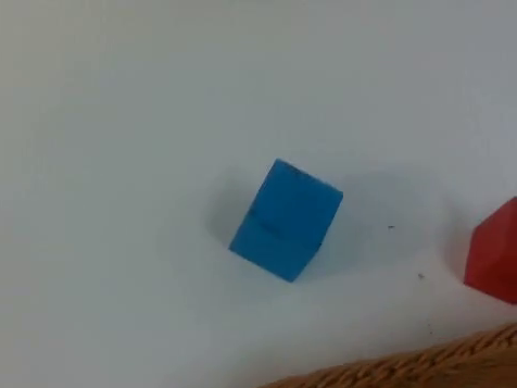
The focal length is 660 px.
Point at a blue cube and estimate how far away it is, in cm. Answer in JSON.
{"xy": [286, 221], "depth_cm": 41.0}
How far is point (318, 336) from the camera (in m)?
0.433
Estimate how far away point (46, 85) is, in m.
0.488
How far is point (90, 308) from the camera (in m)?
0.416
